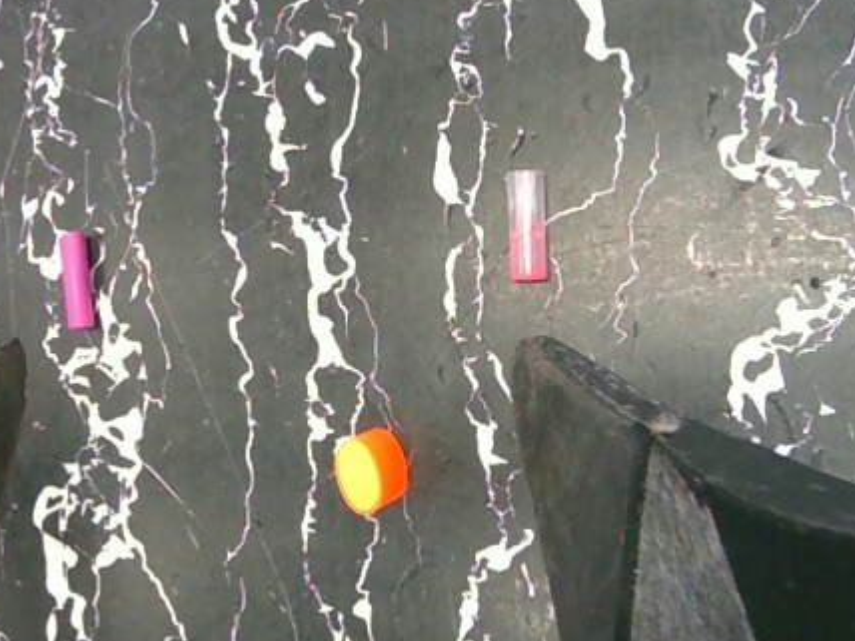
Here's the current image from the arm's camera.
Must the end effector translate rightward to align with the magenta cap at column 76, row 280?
No
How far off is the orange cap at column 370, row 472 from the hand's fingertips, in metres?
0.161
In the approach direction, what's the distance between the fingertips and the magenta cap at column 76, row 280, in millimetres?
150
